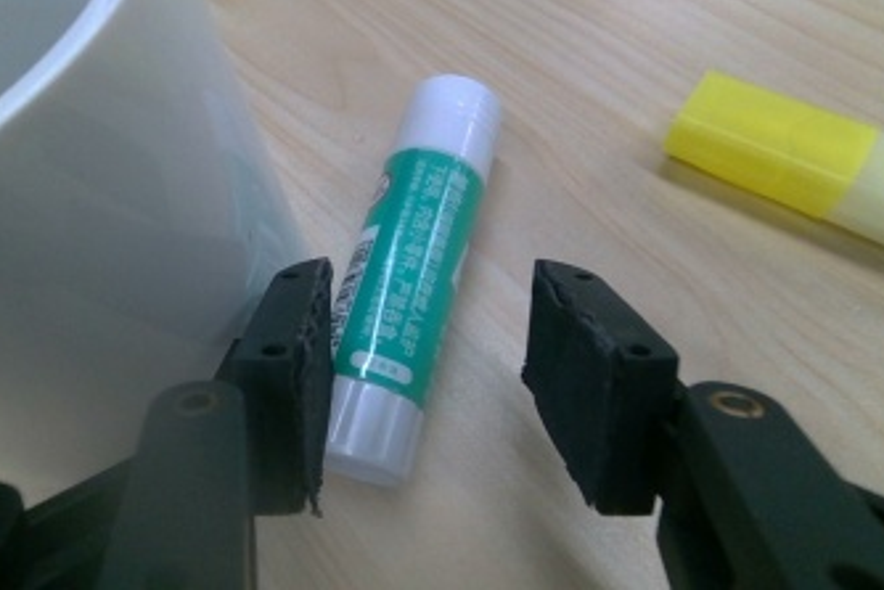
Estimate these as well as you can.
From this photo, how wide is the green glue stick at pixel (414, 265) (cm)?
2.4 centimeters
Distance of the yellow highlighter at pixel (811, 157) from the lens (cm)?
13.1 centimeters
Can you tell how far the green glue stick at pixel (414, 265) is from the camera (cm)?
12.1 centimeters
